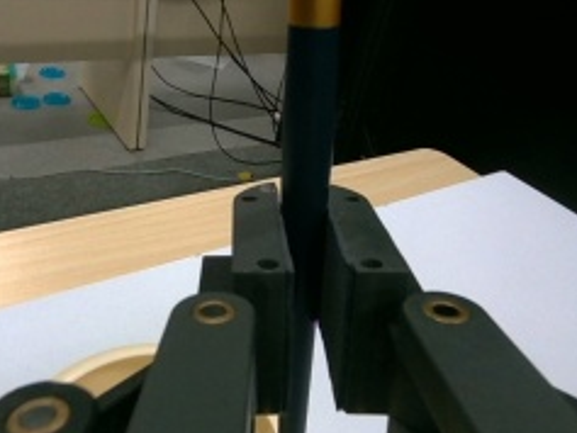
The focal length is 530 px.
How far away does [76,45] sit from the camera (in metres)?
1.483

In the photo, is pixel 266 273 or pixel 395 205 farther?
pixel 395 205

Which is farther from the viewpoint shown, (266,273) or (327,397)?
(327,397)

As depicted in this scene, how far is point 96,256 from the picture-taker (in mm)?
396

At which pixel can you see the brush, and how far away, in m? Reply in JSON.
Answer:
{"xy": [310, 130], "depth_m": 0.092}

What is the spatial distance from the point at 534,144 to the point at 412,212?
0.700m

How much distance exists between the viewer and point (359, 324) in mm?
83

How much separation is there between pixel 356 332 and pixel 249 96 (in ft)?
7.835

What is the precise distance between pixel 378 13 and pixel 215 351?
1407 mm

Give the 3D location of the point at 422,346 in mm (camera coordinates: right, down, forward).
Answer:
(16, 16, 67)

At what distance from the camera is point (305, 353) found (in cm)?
11.5

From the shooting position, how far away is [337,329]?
0.291ft

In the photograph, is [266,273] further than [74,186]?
No

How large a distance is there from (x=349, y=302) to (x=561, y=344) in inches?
14.83

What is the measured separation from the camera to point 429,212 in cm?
51.4

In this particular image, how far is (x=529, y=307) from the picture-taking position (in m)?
0.426

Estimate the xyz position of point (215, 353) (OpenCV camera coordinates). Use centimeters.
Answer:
(-0.9, 1.6, 6.3)

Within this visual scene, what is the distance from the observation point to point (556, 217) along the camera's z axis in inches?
21.81
